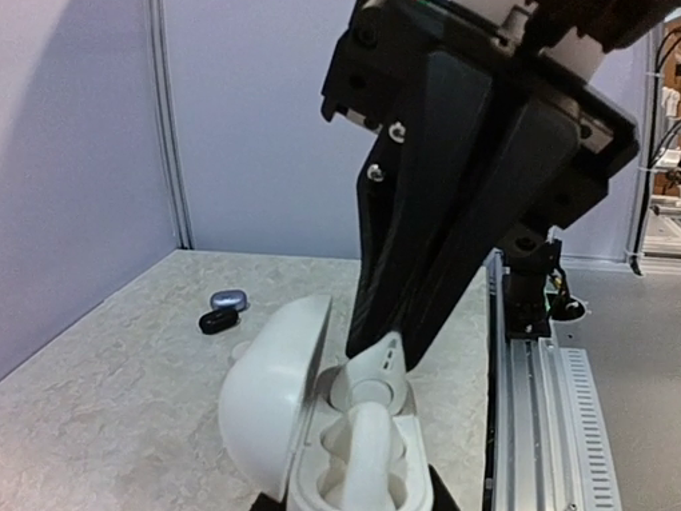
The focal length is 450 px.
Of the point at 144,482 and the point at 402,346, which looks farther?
the point at 144,482

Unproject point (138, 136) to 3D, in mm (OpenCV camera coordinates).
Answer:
(-444, -259, 910)

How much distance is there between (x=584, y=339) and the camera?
59.6 centimetres

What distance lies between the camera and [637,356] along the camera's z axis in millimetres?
538

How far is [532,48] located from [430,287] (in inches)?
3.04

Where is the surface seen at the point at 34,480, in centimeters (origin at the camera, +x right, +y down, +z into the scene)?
(-35.4, 26.0, 39.9)

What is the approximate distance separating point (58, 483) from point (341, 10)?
88.4 centimetres

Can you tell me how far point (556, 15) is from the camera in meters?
0.099

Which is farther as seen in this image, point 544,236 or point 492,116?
point 544,236

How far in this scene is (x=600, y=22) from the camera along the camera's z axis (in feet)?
0.291

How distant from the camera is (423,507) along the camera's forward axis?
0.214ft

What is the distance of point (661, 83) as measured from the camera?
2.120 feet

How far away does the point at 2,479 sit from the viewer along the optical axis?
393 mm

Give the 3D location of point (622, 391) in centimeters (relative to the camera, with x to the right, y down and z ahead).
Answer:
(35.6, 17.4, 48.2)

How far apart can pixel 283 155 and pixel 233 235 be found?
245mm

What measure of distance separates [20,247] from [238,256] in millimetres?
465

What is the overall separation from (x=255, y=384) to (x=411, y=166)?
6.1 centimetres

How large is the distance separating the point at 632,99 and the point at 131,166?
101.8 cm

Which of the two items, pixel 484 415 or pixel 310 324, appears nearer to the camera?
pixel 310 324

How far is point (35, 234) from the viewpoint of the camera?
0.664m

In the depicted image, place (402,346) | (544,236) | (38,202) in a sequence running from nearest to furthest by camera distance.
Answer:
(402,346) < (544,236) < (38,202)

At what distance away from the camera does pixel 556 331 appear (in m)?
0.626

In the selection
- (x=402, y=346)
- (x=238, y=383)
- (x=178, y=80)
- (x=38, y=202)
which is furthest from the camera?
(x=178, y=80)
